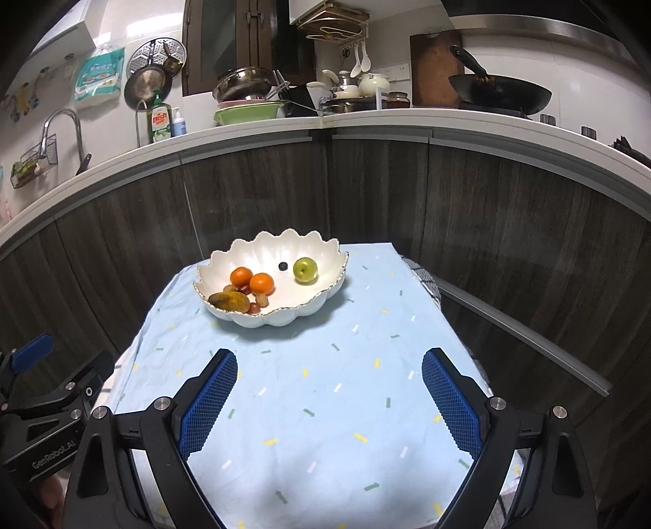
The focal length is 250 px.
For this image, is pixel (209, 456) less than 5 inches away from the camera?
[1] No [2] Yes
1
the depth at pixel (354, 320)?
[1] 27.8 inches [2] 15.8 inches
2
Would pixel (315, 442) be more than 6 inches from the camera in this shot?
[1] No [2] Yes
2
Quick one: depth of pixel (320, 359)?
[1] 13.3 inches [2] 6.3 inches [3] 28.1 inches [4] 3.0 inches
1
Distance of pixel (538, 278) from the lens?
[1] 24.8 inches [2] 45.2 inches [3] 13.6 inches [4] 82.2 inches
3
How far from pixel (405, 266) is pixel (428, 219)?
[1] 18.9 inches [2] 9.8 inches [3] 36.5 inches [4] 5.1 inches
4
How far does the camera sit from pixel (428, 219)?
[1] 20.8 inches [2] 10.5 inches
1
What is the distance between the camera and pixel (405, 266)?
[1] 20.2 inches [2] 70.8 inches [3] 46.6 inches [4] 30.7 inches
1
